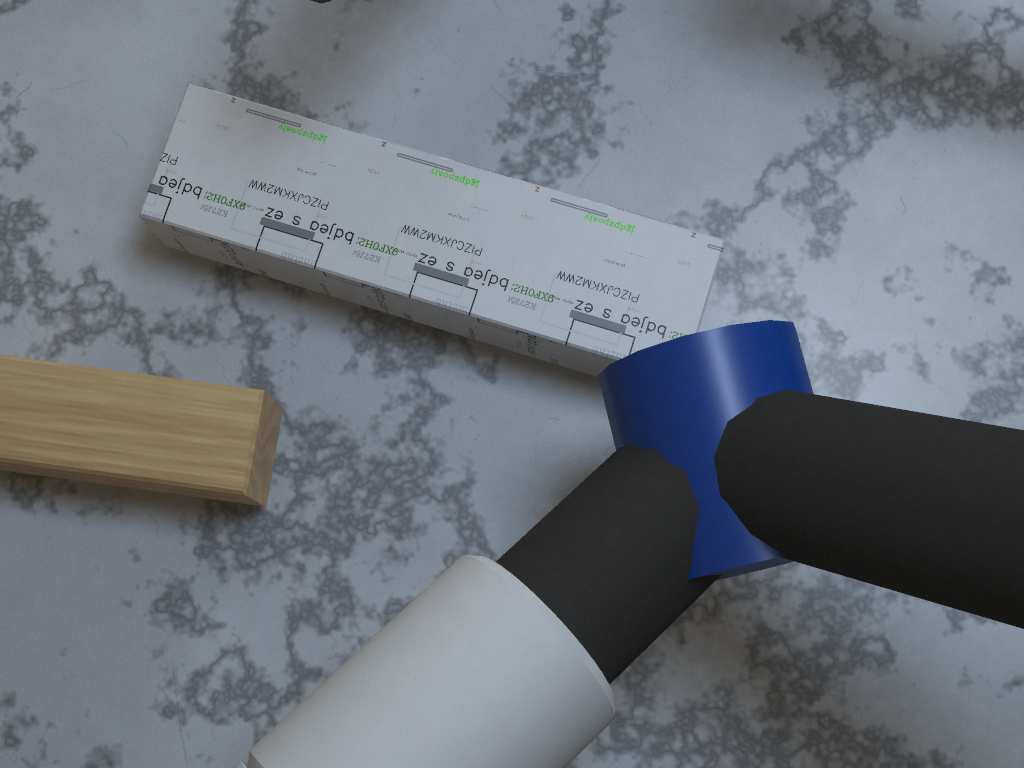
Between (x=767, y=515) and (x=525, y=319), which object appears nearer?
(x=767, y=515)

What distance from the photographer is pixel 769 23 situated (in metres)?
0.54

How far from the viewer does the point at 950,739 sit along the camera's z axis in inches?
19.52

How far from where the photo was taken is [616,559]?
0.39 meters

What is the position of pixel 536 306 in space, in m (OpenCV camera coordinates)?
(0.008, -0.025, 0.489)

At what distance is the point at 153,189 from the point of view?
19.70 inches

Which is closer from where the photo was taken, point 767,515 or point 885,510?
point 885,510

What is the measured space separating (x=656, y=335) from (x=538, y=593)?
0.12 m

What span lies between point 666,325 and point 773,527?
115 millimetres

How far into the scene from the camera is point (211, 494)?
49.9cm

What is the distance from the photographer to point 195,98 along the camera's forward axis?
0.51 meters

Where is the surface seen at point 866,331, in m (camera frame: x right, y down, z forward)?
(0.120, -0.018, 0.522)

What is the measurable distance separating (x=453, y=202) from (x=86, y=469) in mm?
144

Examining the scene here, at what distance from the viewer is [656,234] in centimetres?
49.2

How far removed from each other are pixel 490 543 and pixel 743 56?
19.2 cm

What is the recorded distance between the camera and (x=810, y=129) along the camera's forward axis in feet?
1.76

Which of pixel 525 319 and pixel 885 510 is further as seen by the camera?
pixel 525 319

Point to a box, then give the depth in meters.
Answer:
(424, 235), 0.494 meters
